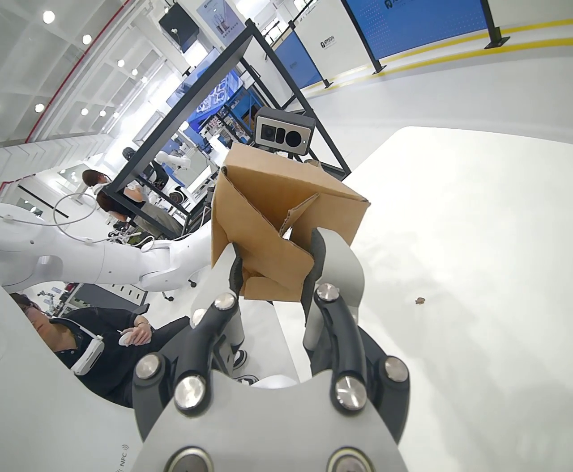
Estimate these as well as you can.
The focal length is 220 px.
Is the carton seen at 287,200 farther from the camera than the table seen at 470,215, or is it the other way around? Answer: table
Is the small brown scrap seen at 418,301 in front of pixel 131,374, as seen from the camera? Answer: Yes
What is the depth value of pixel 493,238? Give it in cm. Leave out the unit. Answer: 30
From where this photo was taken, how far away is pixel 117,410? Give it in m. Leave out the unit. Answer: 0.32
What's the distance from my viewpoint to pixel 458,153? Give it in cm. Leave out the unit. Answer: 43
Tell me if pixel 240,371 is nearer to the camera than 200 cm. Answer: Yes
